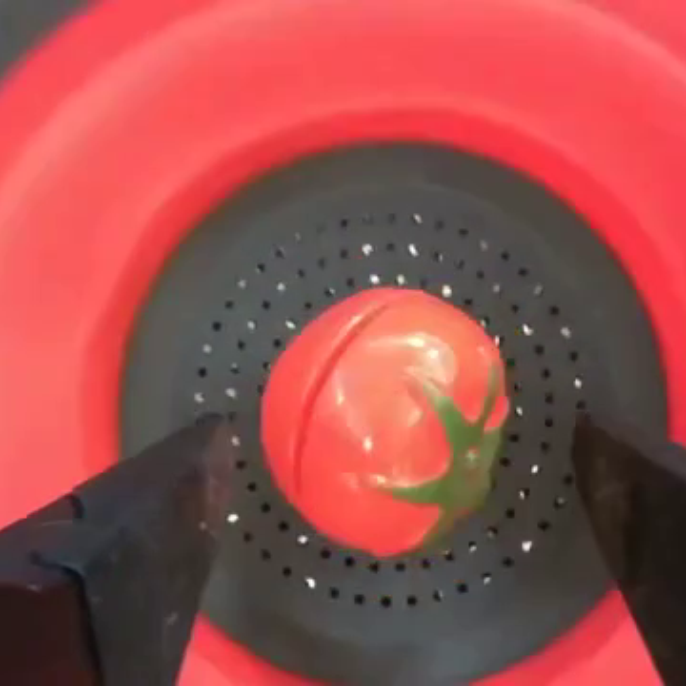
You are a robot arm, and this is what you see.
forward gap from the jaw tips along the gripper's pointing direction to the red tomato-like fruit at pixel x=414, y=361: 0.036m
